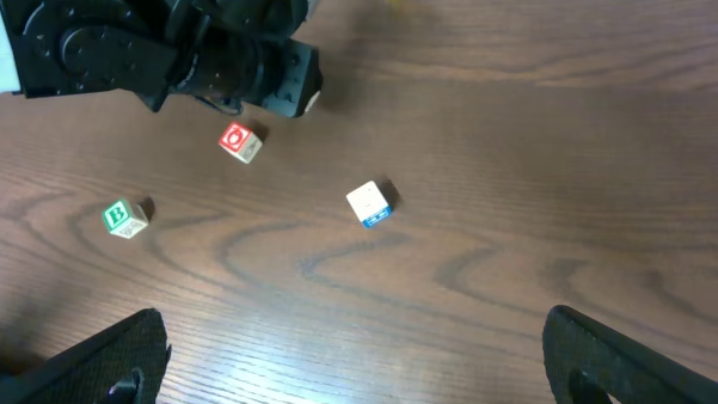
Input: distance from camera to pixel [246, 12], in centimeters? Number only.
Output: 24.7
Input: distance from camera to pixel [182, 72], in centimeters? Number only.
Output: 24.9
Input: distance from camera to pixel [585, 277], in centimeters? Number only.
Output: 34.4
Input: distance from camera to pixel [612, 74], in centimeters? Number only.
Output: 39.6
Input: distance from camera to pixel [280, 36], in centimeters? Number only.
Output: 30.0
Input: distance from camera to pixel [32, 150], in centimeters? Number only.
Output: 50.9
